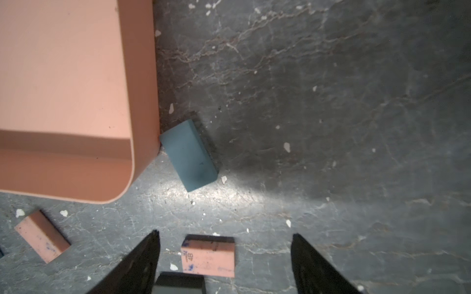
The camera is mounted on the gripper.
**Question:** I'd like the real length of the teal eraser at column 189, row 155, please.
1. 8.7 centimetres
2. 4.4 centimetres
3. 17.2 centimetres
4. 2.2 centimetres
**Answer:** 2. 4.4 centimetres

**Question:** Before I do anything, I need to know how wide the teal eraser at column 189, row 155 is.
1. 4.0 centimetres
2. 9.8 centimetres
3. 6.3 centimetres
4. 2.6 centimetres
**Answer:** 4. 2.6 centimetres

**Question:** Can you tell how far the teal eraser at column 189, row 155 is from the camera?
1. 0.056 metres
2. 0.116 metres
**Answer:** 2. 0.116 metres

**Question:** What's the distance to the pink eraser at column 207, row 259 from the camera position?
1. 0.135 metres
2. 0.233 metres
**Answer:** 1. 0.135 metres

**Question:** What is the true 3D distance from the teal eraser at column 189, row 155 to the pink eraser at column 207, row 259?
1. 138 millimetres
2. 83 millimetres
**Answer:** 2. 83 millimetres

